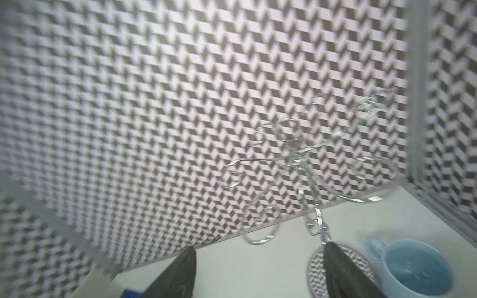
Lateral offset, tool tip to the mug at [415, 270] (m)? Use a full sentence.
I need to move sideways to line up with the mug at [415, 270], and the move is 0.30 m to the right.

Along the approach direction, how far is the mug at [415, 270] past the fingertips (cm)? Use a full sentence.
Along the tool axis, the mug at [415, 270] sits beyond the tool tip by 12 cm.

